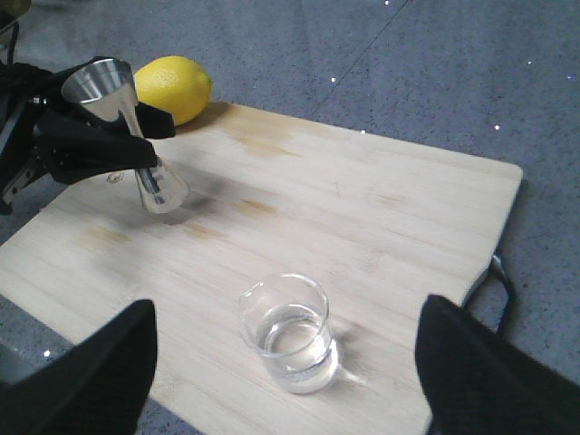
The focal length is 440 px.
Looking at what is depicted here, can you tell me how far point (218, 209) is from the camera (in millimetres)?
376

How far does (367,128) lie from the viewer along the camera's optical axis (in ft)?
1.428

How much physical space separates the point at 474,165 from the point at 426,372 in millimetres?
275

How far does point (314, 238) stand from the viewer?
0.335 m

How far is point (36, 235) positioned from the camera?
393 mm

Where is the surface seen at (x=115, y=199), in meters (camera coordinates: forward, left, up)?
(0.406, 0.162, 0.007)

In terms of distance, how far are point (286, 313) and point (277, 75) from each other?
327mm

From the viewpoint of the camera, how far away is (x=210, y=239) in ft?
1.164

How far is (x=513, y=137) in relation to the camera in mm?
390

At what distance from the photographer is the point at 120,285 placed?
0.342m

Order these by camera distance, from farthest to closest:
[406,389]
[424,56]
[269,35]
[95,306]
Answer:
[269,35]
[424,56]
[95,306]
[406,389]

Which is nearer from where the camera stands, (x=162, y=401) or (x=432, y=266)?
(x=162, y=401)

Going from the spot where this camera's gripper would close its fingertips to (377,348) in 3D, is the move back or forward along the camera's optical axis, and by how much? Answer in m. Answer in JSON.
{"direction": "forward", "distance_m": 0.151}

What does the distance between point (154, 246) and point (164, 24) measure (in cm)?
46.2

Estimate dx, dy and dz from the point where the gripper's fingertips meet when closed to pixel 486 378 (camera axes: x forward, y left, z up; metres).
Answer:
(-0.036, -0.034, 0.001)

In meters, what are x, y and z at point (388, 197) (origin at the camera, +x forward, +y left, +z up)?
(0.347, -0.074, 0.008)

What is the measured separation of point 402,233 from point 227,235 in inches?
5.37

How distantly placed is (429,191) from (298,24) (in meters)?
0.366

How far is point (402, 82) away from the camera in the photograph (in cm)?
47.4

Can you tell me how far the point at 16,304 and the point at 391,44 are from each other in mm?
462

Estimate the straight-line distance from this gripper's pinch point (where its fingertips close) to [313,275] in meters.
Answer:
0.196

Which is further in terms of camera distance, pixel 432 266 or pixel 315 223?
pixel 315 223

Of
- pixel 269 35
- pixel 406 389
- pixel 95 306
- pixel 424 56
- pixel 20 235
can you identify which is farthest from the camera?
pixel 269 35

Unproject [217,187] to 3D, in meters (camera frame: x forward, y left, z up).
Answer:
(0.394, 0.067, 0.018)

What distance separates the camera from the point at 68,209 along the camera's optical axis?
1.341 feet

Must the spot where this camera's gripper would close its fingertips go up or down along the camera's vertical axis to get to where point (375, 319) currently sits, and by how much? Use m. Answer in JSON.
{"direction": "down", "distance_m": 0.039}

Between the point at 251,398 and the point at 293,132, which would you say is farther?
the point at 293,132
